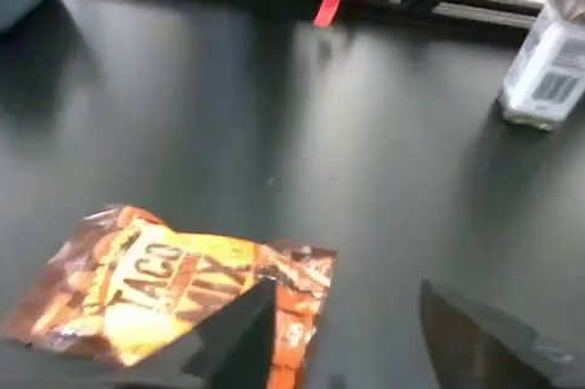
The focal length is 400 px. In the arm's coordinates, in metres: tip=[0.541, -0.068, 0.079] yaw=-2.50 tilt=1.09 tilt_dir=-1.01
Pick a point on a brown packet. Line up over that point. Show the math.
Brown packet: pixel (136, 278)
Spot straight below the gripper: (315, 388)
Gap right in the picture ≈ -0.077 m
Gap up in the picture ≈ 0.037 m
Picture right, in the arm's axes = (cos(yaw), sin(yaw)) = (cos(-2.50), sin(-2.50)) = (-0.801, -0.598)
Picture up, in the arm's axes = (-sin(yaw), cos(yaw)) = (0.598, -0.801)
Move = gap right * picture right + gap up * picture up = -0.077 * (-0.801, -0.598) + 0.037 * (0.598, -0.801) = (0.084, 0.016) m
Goal = tip + move = (0.541, -0.068) + (0.084, 0.016) = (0.625, -0.052) m
Length of the move = sqrt(0.084^2 + 0.016^2) = 0.086 m
Lined up before moving (within 0.02 m)? 0.086 >= 0.02, so no
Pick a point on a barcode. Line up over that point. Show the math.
Barcode: pixel (554, 88)
Spot straight below the gripper: (315, 388)
Gap right in the picture ≈ 0.162 m
Gap up in the picture ≈ 0.195 m
Picture right, in the arm's axes = (cos(yaw), sin(yaw)) = (cos(-2.50), sin(-2.50)) = (-0.801, -0.598)
Picture up, in the arm's axes = (-sin(yaw), cos(yaw)) = (0.598, -0.801)
Move = gap right * picture right + gap up * picture up = 0.162 * (-0.801, -0.598) + 0.195 * (0.598, -0.801) = (-0.013, -0.253) m
Goal = tip + move = (0.541, -0.068) + (-0.013, -0.253) = (0.528, -0.321) m
Length of the move = sqrt((-0.013)^2 + (-0.253)^2) = 0.253 m
Lined up before moving (within 0.02 m)? 0.253 >= 0.02, so no
